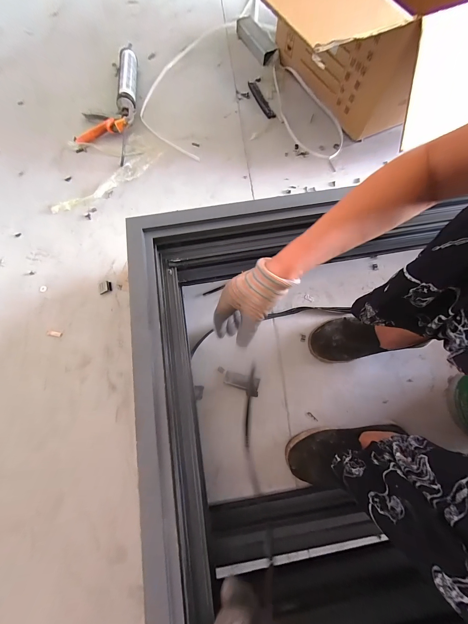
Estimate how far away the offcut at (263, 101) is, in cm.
76.4
